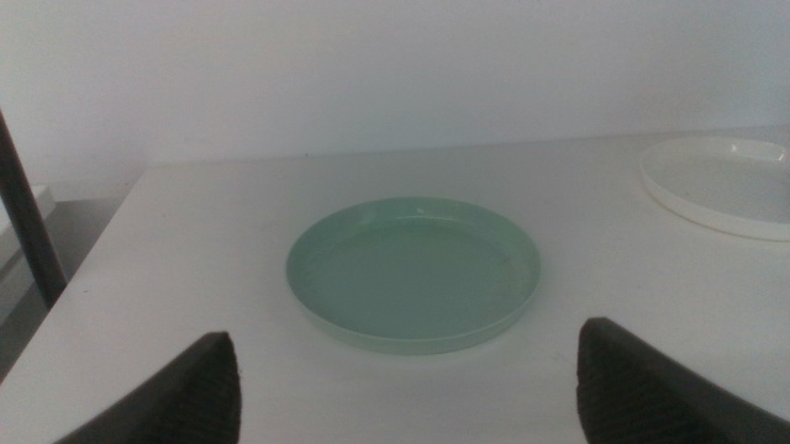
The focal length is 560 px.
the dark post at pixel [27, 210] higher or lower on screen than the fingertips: higher
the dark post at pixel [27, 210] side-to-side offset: 26.2 cm to the left
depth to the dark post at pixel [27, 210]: 39.4 cm
